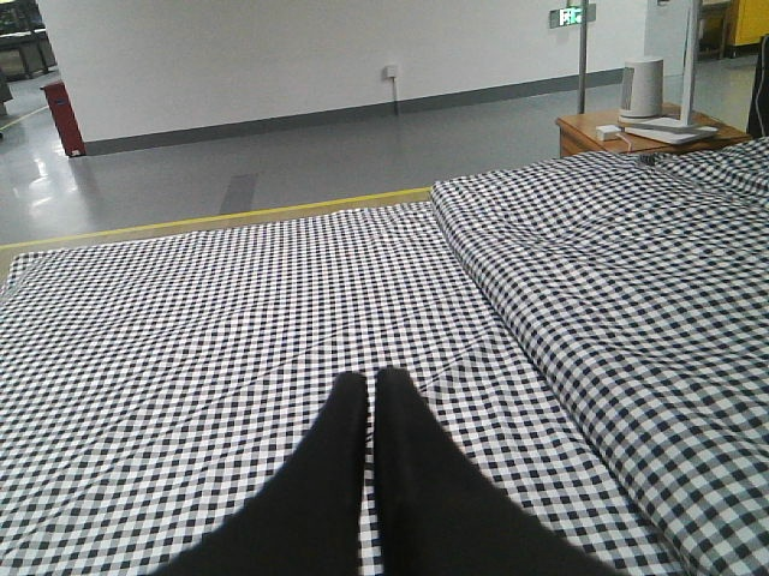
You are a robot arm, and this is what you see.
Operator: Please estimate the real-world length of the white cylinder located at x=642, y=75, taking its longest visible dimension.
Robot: 18 cm
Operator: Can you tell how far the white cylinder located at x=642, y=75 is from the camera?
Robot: 184 cm
